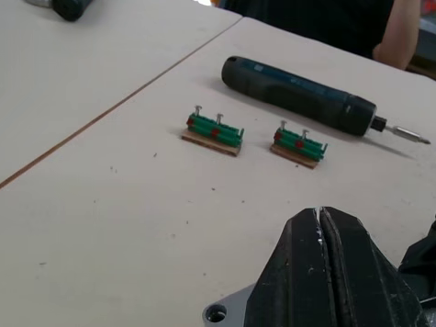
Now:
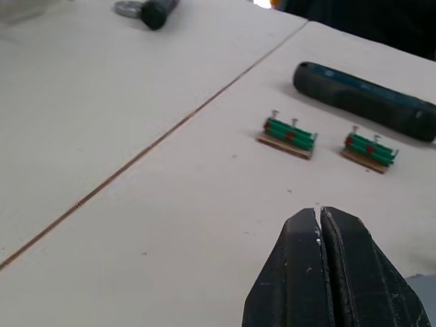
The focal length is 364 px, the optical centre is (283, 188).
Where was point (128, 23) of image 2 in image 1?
[38, 13]
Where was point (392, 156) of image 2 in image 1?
[321, 151]
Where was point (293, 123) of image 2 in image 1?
[218, 119]
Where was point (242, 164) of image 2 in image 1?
[163, 163]
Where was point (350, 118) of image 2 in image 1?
[279, 113]
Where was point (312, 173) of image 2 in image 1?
[240, 170]
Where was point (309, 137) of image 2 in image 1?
[236, 133]
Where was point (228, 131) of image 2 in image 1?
[148, 129]
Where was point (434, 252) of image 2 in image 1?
hidden
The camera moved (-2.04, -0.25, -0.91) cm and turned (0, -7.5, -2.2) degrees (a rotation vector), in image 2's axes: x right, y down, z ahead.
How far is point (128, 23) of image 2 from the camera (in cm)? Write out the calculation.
In image 1: (38, 13)
Lens distortion: too large to triangulate
Depth by eye ~ 44.8 cm
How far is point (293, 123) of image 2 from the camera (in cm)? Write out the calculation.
In image 1: (218, 119)
Lens distortion: small
With the camera's turn undone = (218, 119) rotated by (0, 7.5, 2.2) degrees = (269, 118)
Parallax in x = 269 - 293 = -24 px
Pixels from centre = 269 - 283 = -14 px
Depth = (focal length * move right - pixels from centre * move ahead) / parallax = (364 * (-2.04) - (-14) * (-0.91)) / (-24) = (-742.56 - 12.74) / (-24) = -755.3 / (-24) = 31.5 cm
